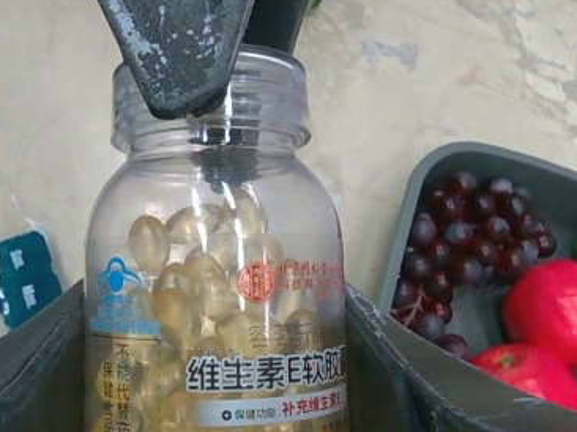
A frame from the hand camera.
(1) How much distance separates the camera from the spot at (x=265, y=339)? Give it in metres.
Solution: 0.098
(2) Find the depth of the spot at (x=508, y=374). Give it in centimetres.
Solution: 39.9
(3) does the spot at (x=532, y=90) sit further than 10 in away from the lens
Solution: Yes
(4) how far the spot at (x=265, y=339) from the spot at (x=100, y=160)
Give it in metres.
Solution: 0.388
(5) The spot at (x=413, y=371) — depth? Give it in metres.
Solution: 0.092
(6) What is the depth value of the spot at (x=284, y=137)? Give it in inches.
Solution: 4.4
